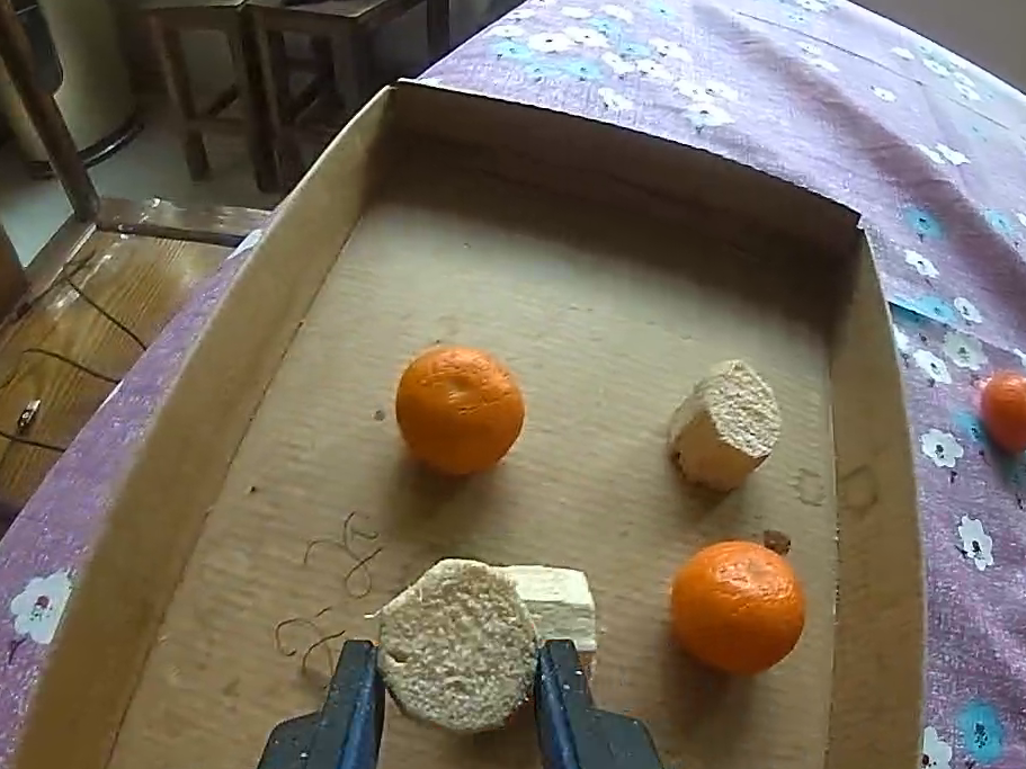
> How far is the purple flowered cloth near 940,216 away from the cardboard tray near 615,261?
A) 31 cm B) 22 cm
B
> Give me the width of the pale round chunk near 458,637, please.
A) 8 cm B) 5 cm C) 3 cm
C
